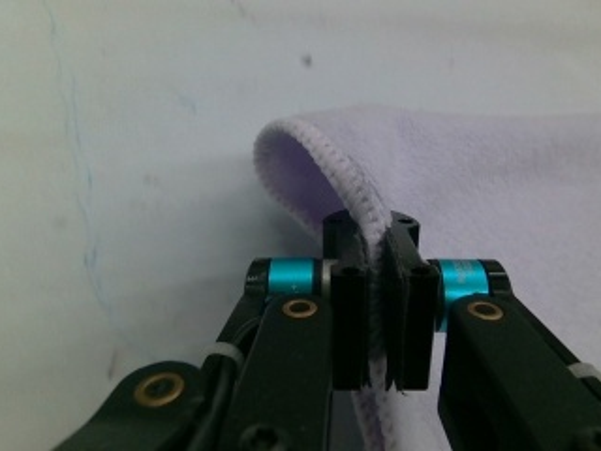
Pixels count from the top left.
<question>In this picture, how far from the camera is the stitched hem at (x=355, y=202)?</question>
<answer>Approximately 4 inches.</answer>
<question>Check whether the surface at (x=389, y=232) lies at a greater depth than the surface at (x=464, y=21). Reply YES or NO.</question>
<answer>NO.</answer>
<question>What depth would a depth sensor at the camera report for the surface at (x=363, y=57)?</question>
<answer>Approximately 7 inches.</answer>
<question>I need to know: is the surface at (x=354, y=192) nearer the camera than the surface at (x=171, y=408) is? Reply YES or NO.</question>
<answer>NO.</answer>
